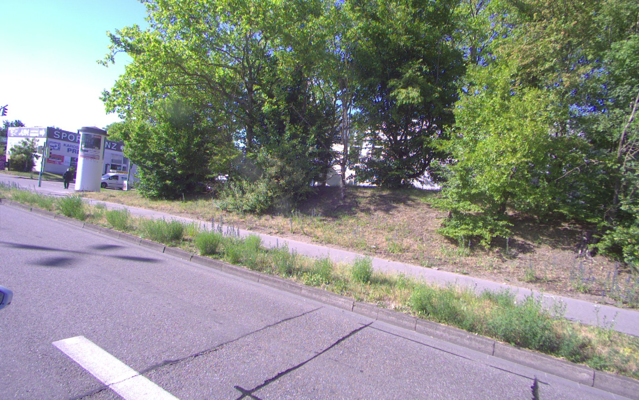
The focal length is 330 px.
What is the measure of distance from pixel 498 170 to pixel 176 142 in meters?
14.0

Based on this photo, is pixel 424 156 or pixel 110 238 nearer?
pixel 110 238

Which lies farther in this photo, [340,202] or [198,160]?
[198,160]

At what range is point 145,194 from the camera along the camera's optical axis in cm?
1721

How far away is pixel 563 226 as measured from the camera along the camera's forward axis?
10.2 m

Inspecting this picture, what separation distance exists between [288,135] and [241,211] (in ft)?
13.0

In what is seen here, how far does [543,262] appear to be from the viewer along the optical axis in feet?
28.6

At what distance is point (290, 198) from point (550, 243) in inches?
363

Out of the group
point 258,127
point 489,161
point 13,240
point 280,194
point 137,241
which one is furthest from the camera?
point 258,127

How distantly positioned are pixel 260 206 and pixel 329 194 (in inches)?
131

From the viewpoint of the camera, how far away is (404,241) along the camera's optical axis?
34.1ft

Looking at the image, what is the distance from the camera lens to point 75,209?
35.2 ft

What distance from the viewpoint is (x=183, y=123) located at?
54.9 ft

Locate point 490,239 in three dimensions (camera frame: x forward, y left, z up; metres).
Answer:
(9.16, -4.71, -0.81)

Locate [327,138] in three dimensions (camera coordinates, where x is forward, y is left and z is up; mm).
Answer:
(17925, -385, 3685)

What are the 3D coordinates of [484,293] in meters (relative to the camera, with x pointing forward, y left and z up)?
(6.07, -3.02, -1.49)

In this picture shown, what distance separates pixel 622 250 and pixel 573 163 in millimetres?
2542

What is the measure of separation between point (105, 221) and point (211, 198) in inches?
254

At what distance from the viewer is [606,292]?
7208mm

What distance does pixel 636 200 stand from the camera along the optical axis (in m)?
8.15

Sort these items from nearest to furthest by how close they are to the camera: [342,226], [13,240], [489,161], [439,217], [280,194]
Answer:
1. [13,240]
2. [489,161]
3. [439,217]
4. [342,226]
5. [280,194]

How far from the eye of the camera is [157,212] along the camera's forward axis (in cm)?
1504

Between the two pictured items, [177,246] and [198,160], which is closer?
[177,246]
